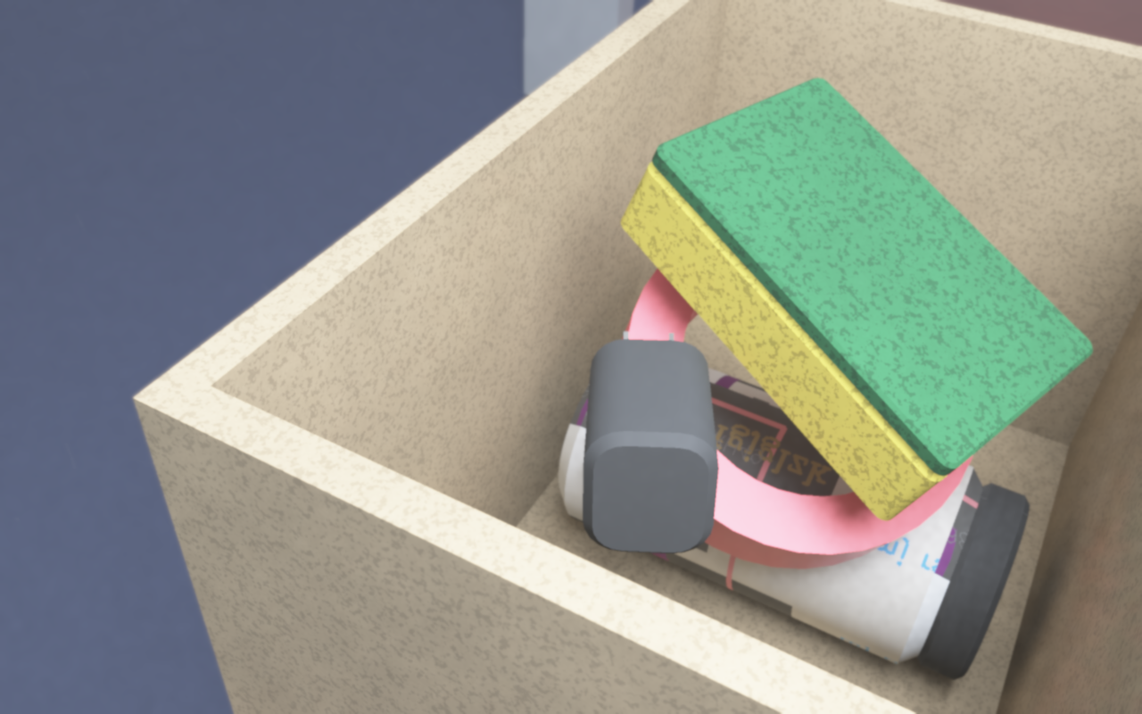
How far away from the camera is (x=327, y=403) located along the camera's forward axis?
25.8 centimetres

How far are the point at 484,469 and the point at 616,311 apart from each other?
0.098 meters

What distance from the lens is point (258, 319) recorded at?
233mm

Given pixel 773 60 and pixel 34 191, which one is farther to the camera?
pixel 34 191

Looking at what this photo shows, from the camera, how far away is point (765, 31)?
412 mm

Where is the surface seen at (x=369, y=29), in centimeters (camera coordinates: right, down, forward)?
(-45.6, -74.2, 239.9)

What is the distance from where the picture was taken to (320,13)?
2.456m

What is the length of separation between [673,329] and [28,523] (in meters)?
1.214

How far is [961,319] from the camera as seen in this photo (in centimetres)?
27.8

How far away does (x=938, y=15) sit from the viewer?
377 mm

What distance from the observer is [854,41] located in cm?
39.7

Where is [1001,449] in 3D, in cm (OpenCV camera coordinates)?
(18.2, 3.9, 44.8)

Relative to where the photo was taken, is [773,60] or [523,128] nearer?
[523,128]

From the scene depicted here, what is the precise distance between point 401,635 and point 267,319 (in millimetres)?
75

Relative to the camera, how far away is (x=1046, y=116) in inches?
14.89

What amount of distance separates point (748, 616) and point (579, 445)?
8.8 centimetres

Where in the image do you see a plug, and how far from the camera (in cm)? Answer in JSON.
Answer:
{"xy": [649, 447], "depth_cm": 24.0}

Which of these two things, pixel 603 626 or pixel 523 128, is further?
pixel 523 128
